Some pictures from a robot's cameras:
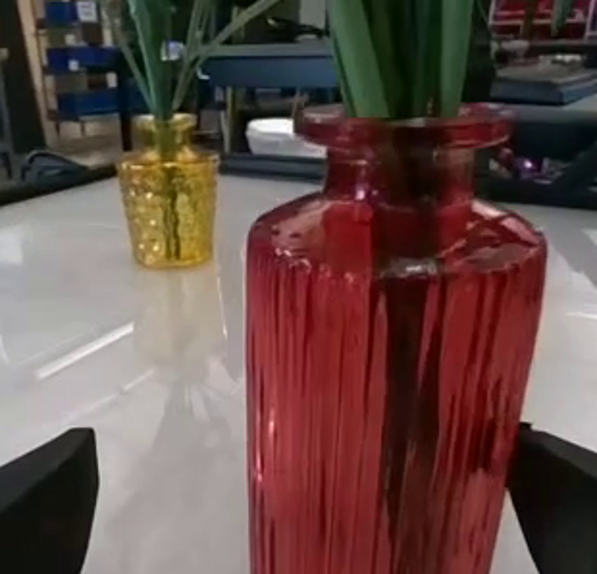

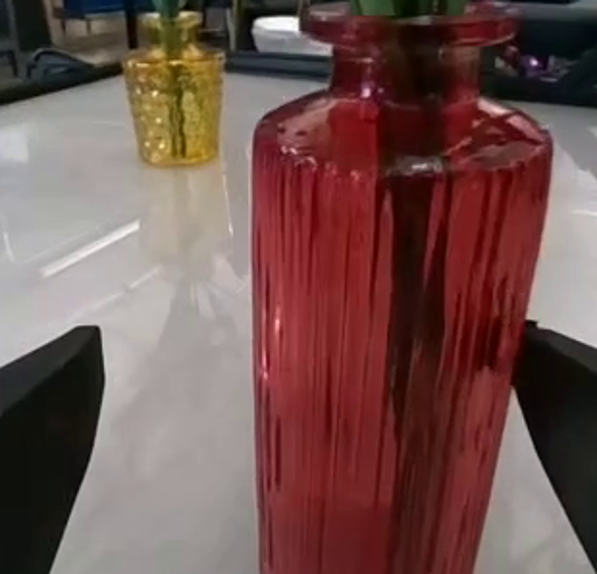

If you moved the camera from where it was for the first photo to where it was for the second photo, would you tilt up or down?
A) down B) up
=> A)
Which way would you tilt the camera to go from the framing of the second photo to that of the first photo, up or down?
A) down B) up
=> B)
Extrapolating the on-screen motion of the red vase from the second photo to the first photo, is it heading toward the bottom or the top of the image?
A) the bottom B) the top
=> A)
